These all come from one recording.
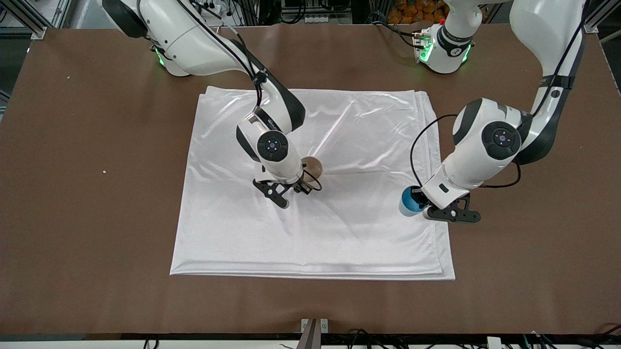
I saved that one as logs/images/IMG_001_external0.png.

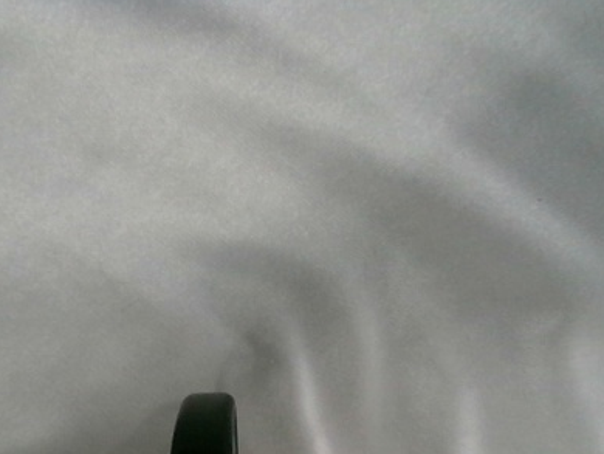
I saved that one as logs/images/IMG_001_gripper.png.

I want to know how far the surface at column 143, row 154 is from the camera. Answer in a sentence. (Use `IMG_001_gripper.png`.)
The estimated depth of the surface at column 143, row 154 from the camera is 19.1 cm.

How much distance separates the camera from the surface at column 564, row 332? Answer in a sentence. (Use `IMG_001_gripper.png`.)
Seen from the camera, the surface at column 564, row 332 lies at a depth of 21.0 cm.

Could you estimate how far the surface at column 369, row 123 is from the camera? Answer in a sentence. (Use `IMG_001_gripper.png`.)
The depth at the surface at column 369, row 123 is 19.6 cm.

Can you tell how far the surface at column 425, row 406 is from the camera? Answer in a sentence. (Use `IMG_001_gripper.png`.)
The surface at column 425, row 406 is at a depth of 21.0 cm.

